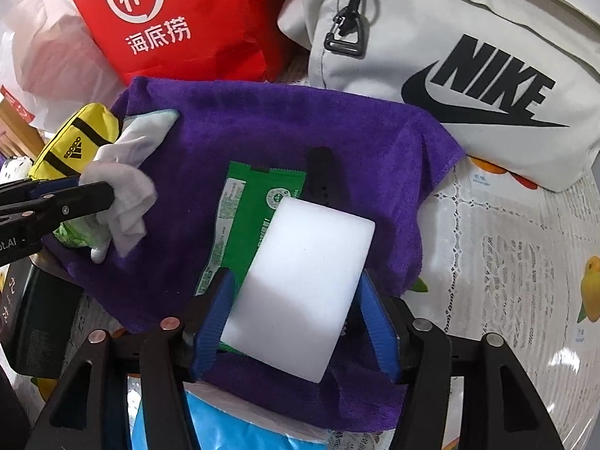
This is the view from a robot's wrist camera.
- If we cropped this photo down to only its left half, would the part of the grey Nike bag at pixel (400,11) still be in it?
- No
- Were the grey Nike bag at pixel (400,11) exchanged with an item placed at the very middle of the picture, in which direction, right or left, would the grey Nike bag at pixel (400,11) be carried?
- Left
